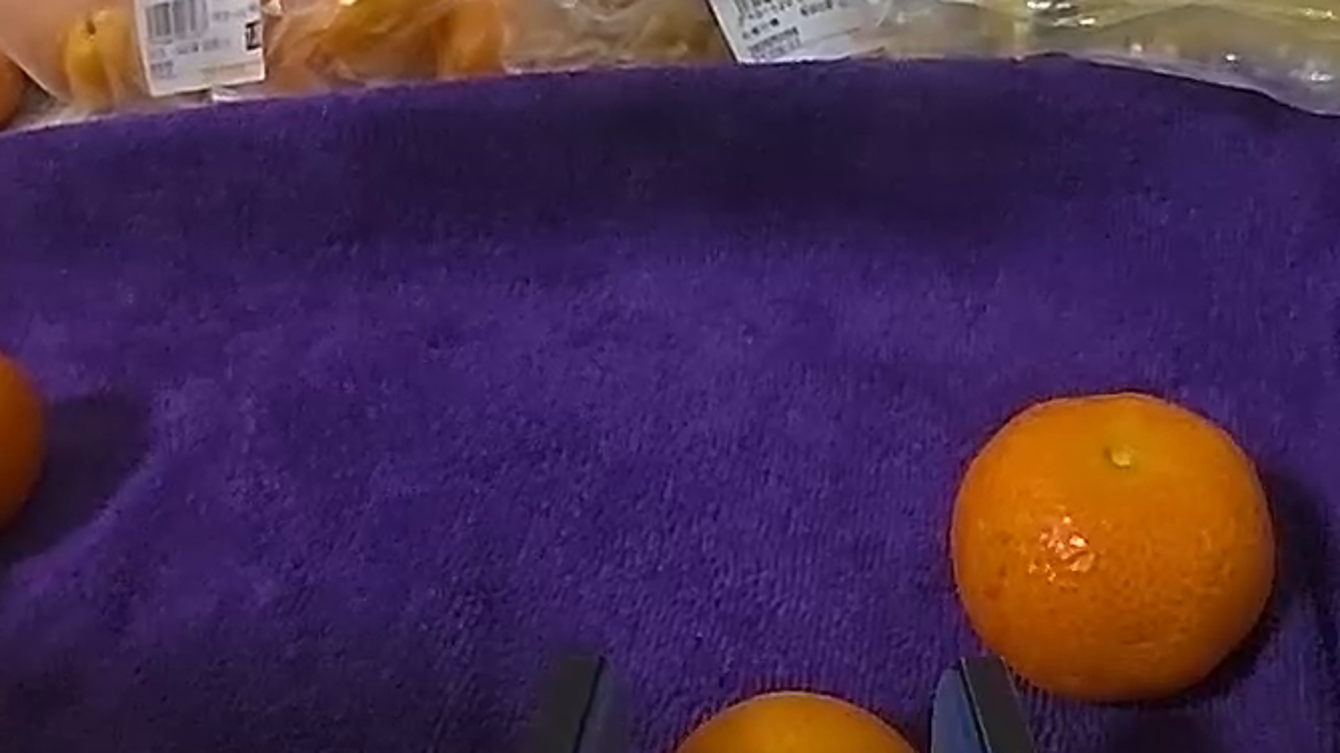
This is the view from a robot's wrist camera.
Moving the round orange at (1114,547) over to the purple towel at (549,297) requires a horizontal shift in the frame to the left.
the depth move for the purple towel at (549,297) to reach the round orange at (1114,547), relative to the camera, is closer
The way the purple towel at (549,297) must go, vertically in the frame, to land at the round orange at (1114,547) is down.
